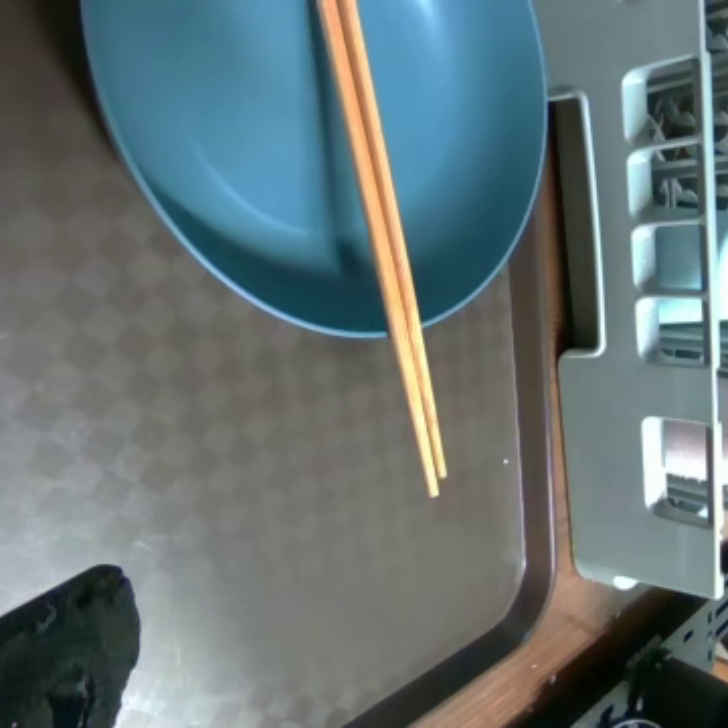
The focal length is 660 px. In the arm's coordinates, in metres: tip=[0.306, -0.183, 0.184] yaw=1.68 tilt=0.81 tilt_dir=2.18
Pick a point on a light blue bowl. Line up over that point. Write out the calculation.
Light blue bowl: at (211, 67)
Spot straight below the gripper: (77, 416)
Gap right in the image ≈ 0.052 m
Gap up in the image ≈ 0.131 m
Image right, in the arm's axes = (cos(yaw), sin(yaw)) = (cos(1.68), sin(1.68)) = (-0.109, 0.994)
Image up, in the arm's axes = (-sin(yaw), cos(yaw)) = (-0.994, -0.109)
Move = gap right × image right + gap up × image up = 0.052 × (-0.109, 0.994) + 0.131 × (-0.994, -0.109) = (-0.136, 0.037) m
Goal = tip + move = (0.306, -0.183) + (-0.136, 0.037) = (0.170, -0.146) m
Distance to move = √((-0.136)² + 0.037²) = 0.141 m
Lined up to begin with (within 0.02 m)? 0.141 ≥ 0.02, so no
